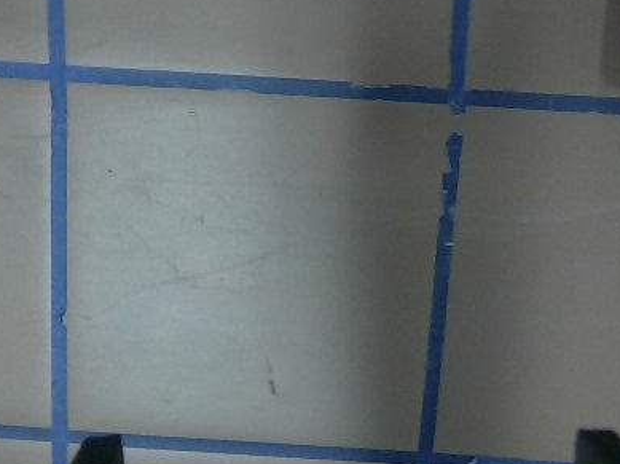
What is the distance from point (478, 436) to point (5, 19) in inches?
15.13

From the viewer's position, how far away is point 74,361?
466 millimetres

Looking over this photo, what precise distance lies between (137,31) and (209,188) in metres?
0.10

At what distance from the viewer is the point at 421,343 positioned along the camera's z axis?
0.47m

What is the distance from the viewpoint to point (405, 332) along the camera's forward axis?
465 millimetres

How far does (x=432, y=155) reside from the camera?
0.43 metres

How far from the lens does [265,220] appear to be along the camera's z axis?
1.451ft

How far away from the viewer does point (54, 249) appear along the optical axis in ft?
1.46

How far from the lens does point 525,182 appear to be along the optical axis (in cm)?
43.9

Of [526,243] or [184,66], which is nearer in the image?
[184,66]

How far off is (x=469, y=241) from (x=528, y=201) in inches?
1.65

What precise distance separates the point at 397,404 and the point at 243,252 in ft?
0.46

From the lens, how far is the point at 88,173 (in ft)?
1.42

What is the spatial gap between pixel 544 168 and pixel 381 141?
9.7cm

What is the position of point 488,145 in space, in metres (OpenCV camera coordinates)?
(0.104, -0.051, 0.432)

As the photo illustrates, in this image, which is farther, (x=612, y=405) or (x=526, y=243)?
(x=612, y=405)

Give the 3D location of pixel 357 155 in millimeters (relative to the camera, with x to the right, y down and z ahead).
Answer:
(28, -45, 432)

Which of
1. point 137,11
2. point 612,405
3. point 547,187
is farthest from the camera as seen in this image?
point 612,405

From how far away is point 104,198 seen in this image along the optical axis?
437 mm

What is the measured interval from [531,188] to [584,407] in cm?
14.9

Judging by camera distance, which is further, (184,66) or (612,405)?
(612,405)

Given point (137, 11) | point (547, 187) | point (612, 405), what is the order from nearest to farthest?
point (137, 11)
point (547, 187)
point (612, 405)

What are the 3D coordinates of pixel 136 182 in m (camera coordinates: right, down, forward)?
(-0.103, -0.029, 0.434)
